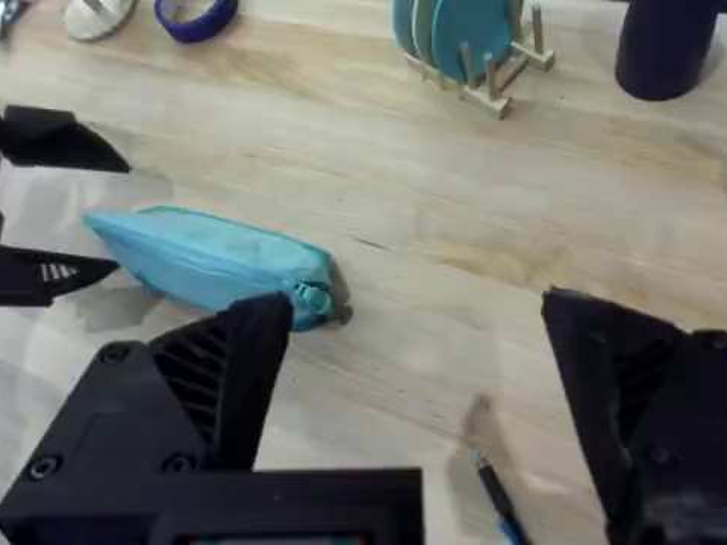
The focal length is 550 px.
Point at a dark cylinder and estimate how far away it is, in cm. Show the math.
Location: (667, 44)
Endpoints: (621, 32), (705, 57)
Span in the image = sqrt((705 - 621)^2 + (57 - 32)^2) = 88 px
True span ≈ 7.3 cm
Depth = focal length * true span / span in the image = 550 * 7.3 / 88 = 45.6 cm
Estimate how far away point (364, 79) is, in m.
0.585
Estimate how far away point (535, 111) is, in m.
0.524
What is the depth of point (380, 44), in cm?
59.7
